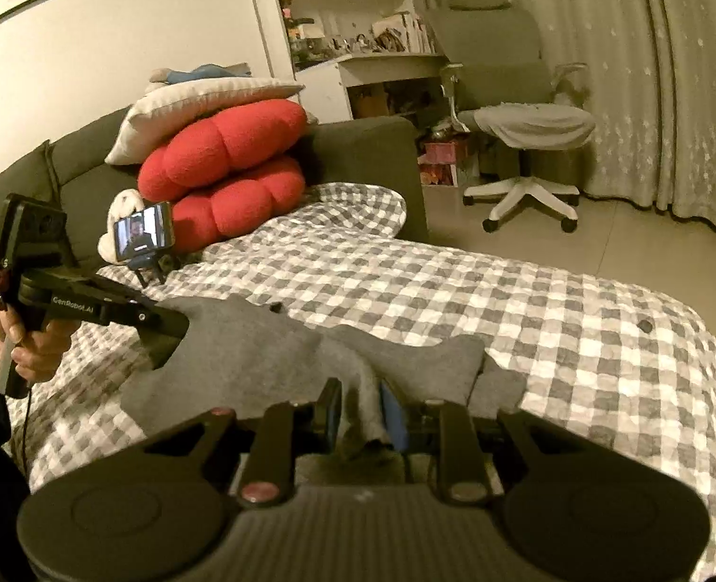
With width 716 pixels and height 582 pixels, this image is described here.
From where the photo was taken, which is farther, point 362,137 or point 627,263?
point 627,263

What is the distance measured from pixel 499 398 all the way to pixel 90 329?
2.022 ft

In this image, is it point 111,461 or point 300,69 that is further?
point 300,69

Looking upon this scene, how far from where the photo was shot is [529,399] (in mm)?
200

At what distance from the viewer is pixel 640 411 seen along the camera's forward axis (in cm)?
16.4

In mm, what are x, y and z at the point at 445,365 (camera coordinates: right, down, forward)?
(50, 43, 197)

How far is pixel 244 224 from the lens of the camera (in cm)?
58.9

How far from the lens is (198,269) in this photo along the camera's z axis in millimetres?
511

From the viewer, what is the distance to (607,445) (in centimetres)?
15.4

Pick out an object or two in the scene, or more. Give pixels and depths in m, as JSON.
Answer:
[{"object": "phone", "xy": [143, 235], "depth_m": 0.519}, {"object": "bedcover", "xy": [544, 320], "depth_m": 0.256}, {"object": "pale pillow", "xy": [195, 107], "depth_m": 0.555}]

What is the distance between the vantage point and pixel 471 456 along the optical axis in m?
0.06

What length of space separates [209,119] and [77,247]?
1.677 feet

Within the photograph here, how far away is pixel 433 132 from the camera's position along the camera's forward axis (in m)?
1.74

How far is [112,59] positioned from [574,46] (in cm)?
183.7

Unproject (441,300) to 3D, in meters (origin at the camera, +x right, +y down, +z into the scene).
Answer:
(0.075, 0.008, 0.312)

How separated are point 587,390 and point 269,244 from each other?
1.604 ft

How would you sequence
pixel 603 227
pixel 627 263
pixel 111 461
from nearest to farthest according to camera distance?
pixel 111 461
pixel 627 263
pixel 603 227

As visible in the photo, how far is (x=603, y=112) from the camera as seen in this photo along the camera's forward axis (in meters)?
1.15
